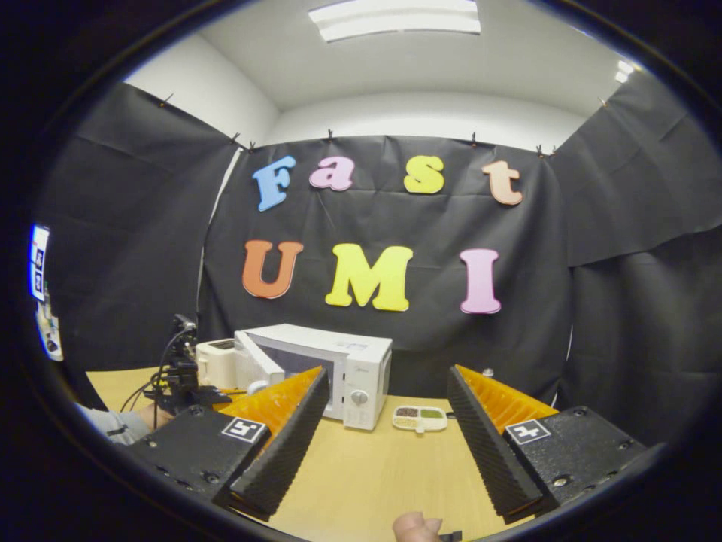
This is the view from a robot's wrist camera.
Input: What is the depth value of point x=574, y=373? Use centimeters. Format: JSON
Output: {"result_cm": 58.7}
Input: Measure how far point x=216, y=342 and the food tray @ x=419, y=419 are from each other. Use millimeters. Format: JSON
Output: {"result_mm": 781}
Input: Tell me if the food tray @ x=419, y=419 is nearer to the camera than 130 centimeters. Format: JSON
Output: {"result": true}
